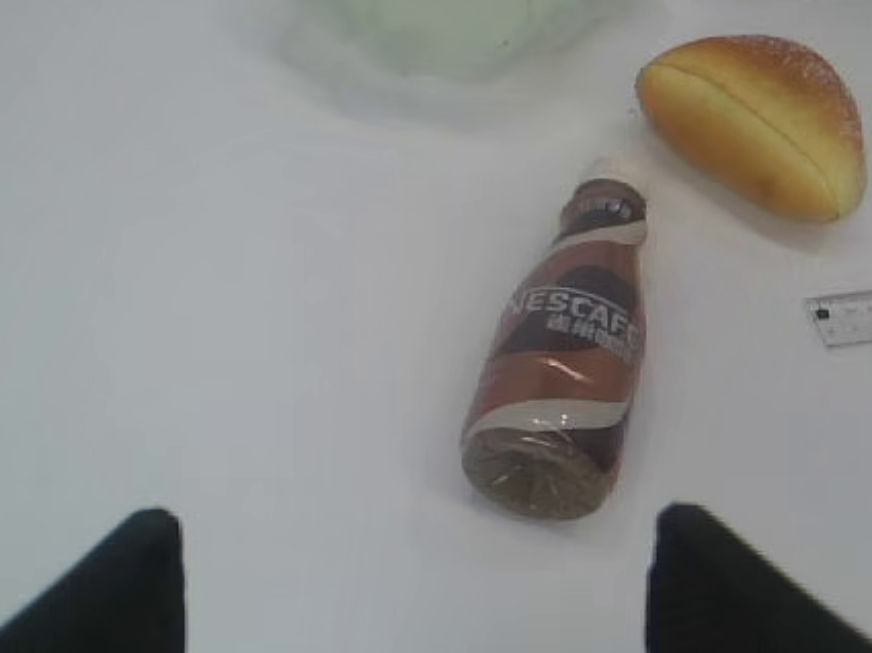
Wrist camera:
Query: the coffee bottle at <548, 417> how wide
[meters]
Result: 0.054
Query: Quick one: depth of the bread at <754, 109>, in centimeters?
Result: 44.7
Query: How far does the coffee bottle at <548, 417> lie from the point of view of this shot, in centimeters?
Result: 34.8
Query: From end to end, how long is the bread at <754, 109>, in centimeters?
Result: 10.4
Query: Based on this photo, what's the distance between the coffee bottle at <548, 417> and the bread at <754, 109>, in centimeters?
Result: 19.2
